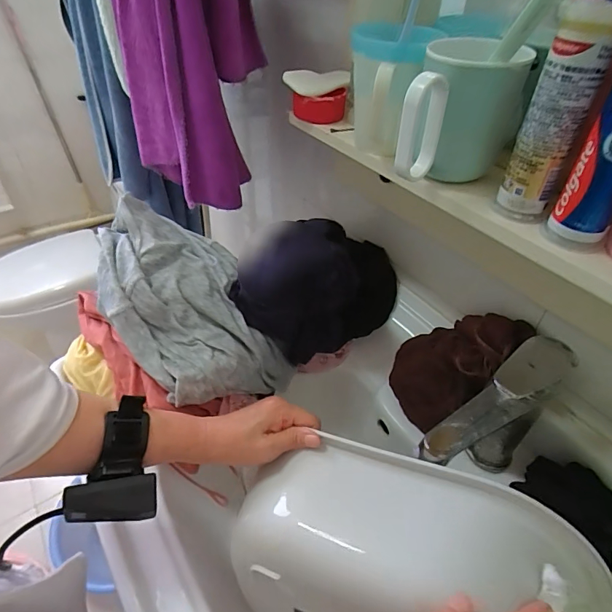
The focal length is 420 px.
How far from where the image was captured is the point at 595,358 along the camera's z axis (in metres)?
0.420

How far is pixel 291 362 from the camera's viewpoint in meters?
0.576

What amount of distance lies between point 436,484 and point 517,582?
0.082 metres

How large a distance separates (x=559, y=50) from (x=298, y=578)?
1.432 feet

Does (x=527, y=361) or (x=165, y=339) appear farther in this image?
(x=165, y=339)

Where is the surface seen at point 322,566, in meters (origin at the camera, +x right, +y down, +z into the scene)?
(0.014, 0.215, 0.343)

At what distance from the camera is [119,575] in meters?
0.386

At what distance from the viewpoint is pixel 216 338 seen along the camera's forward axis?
458mm

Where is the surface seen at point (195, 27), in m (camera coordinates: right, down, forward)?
(-0.129, -0.326, 0.487)

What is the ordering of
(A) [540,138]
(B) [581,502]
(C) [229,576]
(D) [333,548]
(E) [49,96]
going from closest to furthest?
(A) [540,138]
(D) [333,548]
(B) [581,502]
(C) [229,576]
(E) [49,96]

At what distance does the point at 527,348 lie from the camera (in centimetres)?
35.9

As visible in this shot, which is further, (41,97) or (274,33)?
(41,97)

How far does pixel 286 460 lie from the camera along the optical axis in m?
0.400

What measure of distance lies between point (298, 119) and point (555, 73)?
306mm

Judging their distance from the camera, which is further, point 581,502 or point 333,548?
point 581,502

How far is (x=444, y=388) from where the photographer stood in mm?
483

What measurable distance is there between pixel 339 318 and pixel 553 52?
1.081ft

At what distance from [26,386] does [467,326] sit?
1.454 ft

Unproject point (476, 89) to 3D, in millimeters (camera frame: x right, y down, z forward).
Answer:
(139, -176, 340)

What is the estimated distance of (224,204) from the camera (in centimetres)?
58.3

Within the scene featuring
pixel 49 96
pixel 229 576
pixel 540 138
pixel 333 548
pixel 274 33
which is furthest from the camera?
pixel 49 96

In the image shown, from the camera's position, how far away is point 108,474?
0.347 m

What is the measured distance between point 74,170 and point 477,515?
1.782 meters
